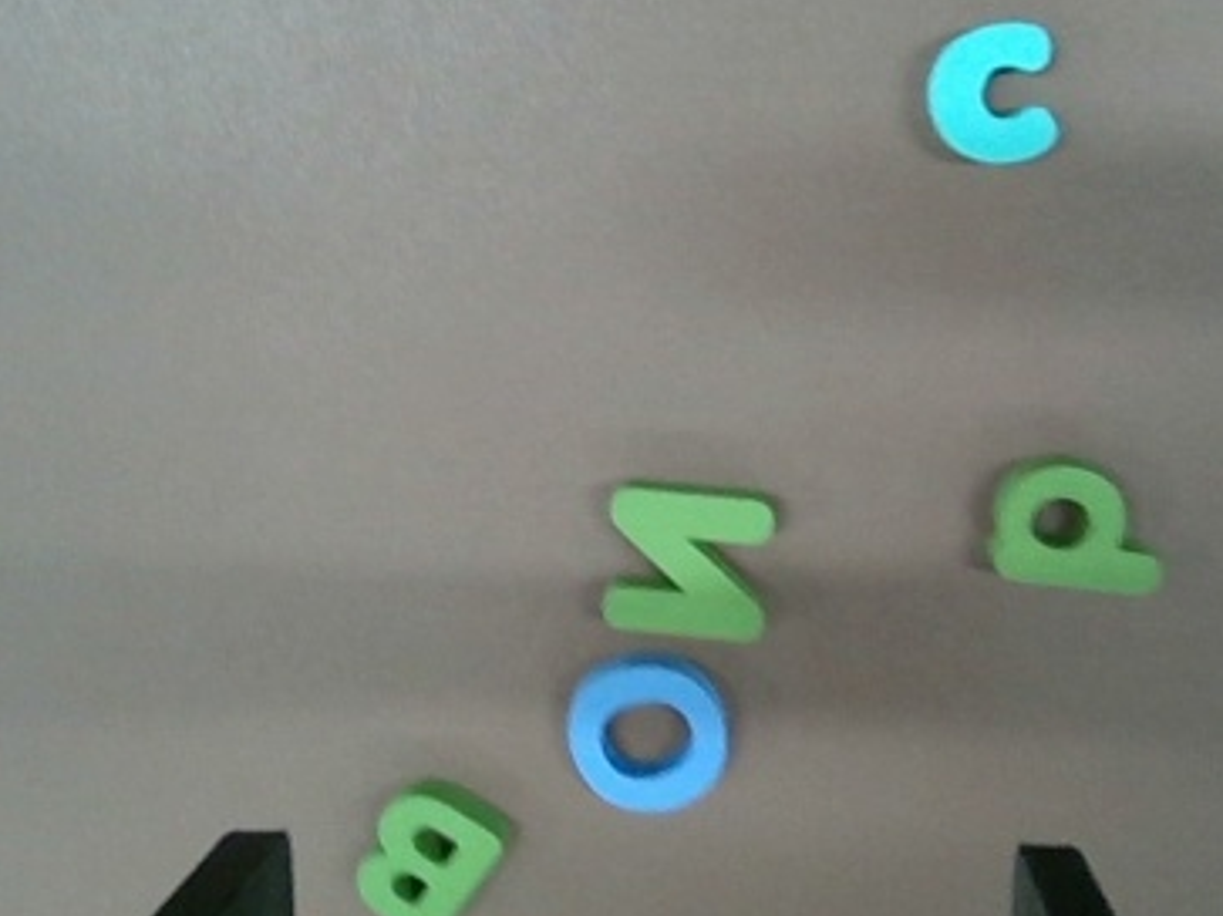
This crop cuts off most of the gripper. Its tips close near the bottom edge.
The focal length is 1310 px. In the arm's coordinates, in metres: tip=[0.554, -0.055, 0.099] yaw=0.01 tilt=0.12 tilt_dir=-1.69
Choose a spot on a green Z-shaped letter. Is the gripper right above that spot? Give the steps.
Green Z-shaped letter: pixel (705, 604)
Where the gripper would land: (691, 628)
Offset right in the image ≈ 0.003 m
Offset up in the image ≈ 0.005 m
Image right, in the arm's axes = (cos(yaw), sin(yaw)) = (cos(0.01), sin(0.01)) = (1.000, 0.010)
Image up, in the arm's axes = (-sin(yaw), cos(yaw)) = (-0.010, 1.000)
Move = offset right * image right + offset up * image up = 0.003 * (1.000, 0.010) + 0.005 * (-0.010, 1.000) = (0.003, 0.005) m
New position = tip + move = (0.554, -0.055) + (0.003, 0.005) = (0.557, -0.050) m
Distance to move = sqrt(0.003^2 + 0.005^2) = 0.006 m
Lined up (within 0.02 m)? 0.006 < 0.02, so yes
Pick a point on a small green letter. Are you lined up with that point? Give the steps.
Small green letter: pixel (443, 840)
Where the gripper would land: (691, 628)
Offset right in the image ≈ -0.055 m
Offset up in the image ≈ -0.051 m
Image right, in the arm's axes = (cos(yaw), sin(yaw)) = (cos(0.01), sin(0.01)) = (1.000, 0.010)
Image up, in the arm's axes = (-sin(yaw), cos(yaw)) = (-0.010, 1.000)
Move = offset right * image right + offset up * image up = -0.055 * (1.000, 0.010) + (-0.051) * (-0.010, 1.000) = (-0.054, -0.052) m
New position = tip + move = (0.554, -0.055) + (-0.054, -0.052) = (0.500, -0.107) m
Distance to move = sqrt((-0.054)^2 + (-0.052)^2) = 0.075 m
Lined up (within 0.02 m)? 0.075 >= 0.02, so no
